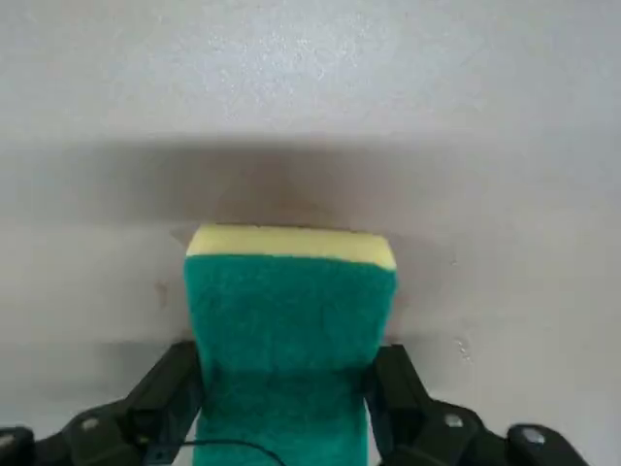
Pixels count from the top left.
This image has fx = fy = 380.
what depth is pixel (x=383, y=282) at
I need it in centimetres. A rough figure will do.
12 cm, roughly.

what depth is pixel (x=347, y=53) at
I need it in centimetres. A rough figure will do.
13 cm, roughly.

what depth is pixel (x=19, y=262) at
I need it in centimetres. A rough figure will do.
14 cm, roughly.

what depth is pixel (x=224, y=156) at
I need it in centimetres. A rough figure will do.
13 cm, roughly.

